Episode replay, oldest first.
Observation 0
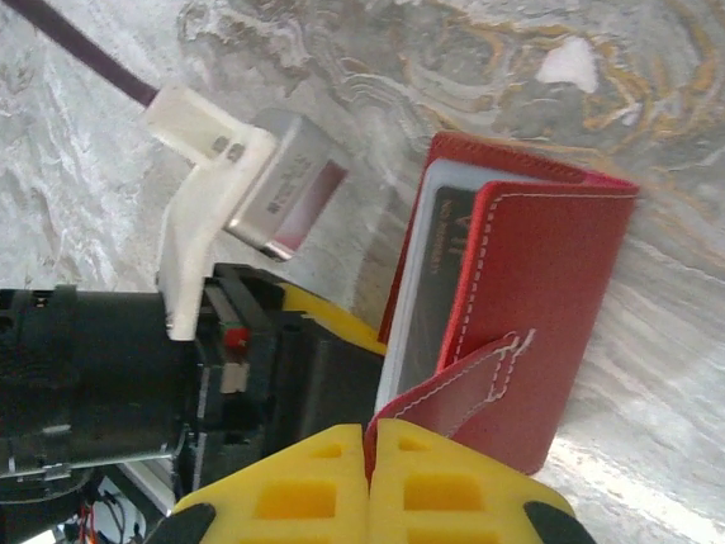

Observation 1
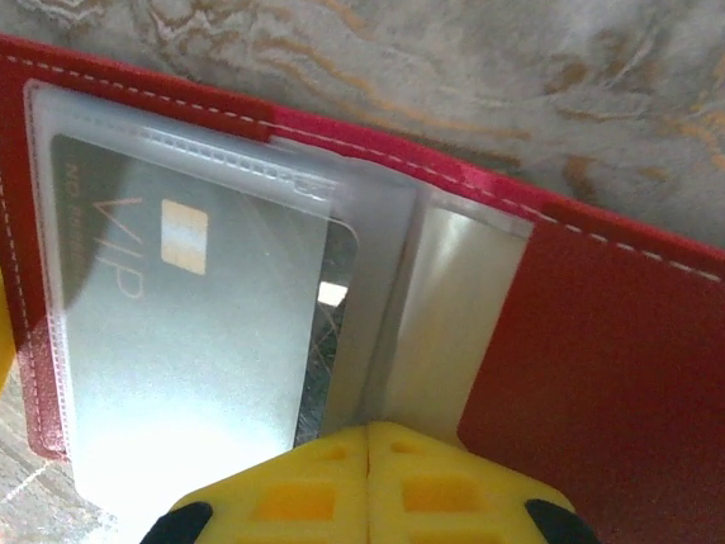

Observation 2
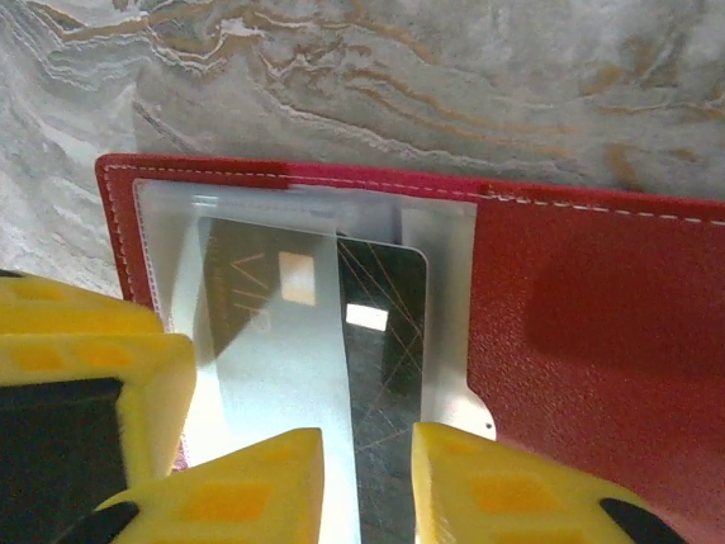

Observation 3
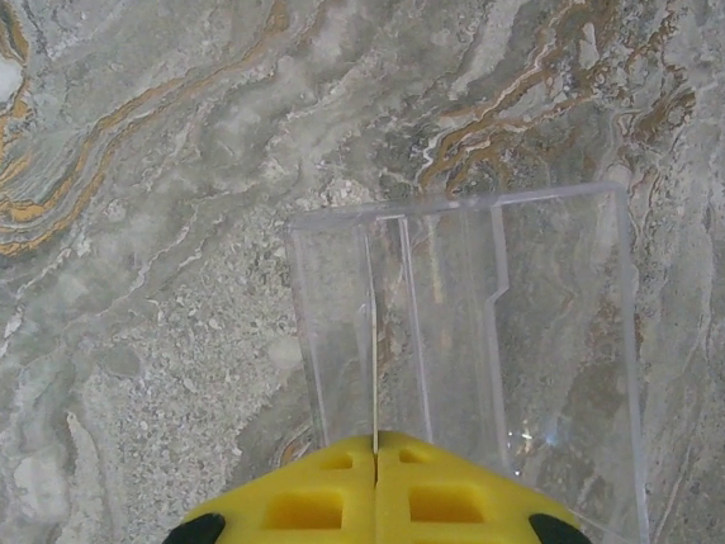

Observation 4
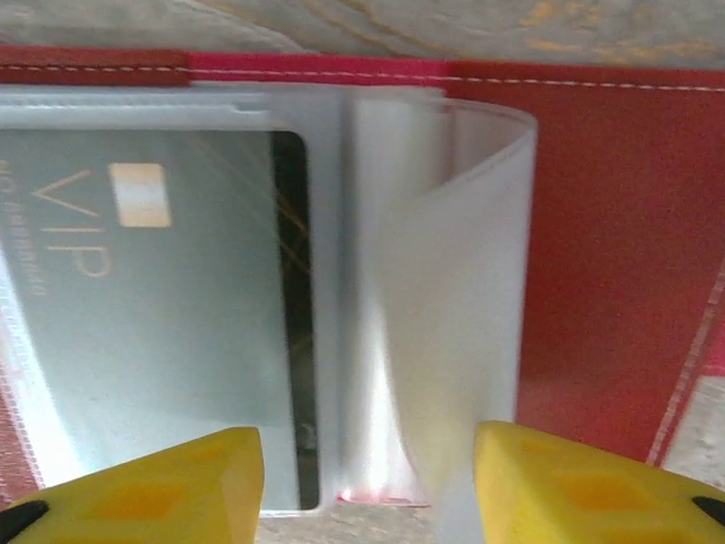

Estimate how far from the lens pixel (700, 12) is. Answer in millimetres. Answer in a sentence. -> It's about 79mm away.
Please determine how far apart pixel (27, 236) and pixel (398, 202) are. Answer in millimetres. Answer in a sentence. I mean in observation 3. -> I'd say 122mm.
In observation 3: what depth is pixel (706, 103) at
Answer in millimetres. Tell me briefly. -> 194mm, roughly.
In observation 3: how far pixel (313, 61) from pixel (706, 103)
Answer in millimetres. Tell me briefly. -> Estimated: 156mm.
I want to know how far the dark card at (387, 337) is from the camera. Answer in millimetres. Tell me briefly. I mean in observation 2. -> 105mm or so.
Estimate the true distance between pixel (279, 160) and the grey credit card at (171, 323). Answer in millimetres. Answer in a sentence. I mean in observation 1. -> They're about 39mm apart.
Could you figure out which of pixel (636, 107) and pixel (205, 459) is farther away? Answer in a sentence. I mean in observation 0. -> Pixel (636, 107) is further away.
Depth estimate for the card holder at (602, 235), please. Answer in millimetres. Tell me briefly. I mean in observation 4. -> Looks like 94mm.
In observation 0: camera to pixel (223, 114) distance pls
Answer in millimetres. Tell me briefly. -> Approximately 155mm.
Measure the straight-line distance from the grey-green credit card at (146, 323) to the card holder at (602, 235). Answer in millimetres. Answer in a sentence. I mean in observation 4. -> My estimate is 89mm.
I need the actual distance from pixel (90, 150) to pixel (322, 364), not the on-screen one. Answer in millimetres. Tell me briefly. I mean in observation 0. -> About 288mm, straight-line.
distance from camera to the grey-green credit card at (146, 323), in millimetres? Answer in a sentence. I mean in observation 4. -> It's 95mm away.
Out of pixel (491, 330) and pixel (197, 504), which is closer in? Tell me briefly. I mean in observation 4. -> Pixel (197, 504), I think.
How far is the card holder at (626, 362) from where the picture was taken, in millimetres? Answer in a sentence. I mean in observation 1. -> I'd say 72mm.
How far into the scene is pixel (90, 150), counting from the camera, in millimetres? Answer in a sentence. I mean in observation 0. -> The camera is 352mm from pixel (90, 150).
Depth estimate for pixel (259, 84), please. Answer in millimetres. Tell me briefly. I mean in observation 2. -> Depth: 105mm.
